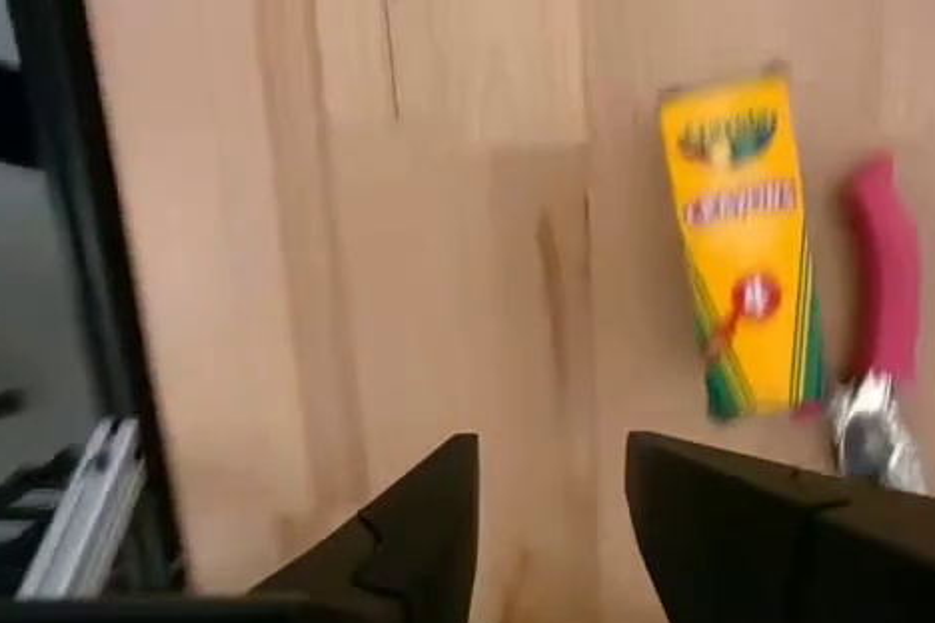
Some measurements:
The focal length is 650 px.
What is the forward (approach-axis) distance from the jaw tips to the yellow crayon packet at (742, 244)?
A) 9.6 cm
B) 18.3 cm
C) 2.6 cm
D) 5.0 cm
A
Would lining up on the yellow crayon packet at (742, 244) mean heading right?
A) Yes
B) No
A
